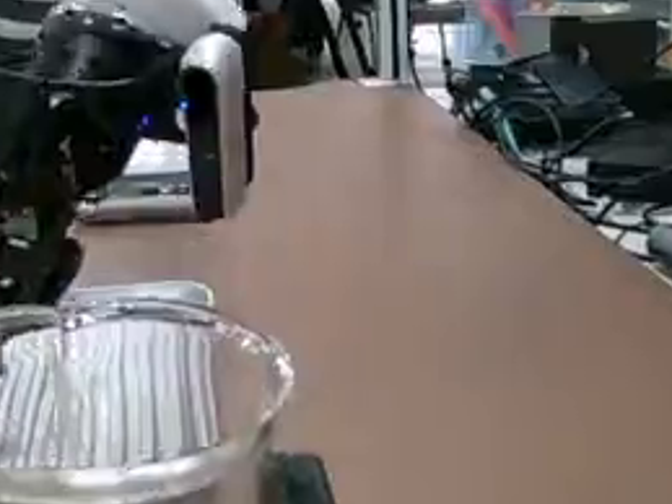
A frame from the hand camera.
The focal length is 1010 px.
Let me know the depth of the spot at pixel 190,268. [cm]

That's 81.8 centimetres.

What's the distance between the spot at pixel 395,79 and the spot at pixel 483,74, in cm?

My estimate is 22.5 centimetres.

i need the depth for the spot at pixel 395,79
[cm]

About 152.1 centimetres.

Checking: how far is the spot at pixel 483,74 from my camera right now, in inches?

I'd estimate 52.0 inches.

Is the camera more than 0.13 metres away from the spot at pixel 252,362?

Yes.

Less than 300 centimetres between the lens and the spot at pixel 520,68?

Yes.

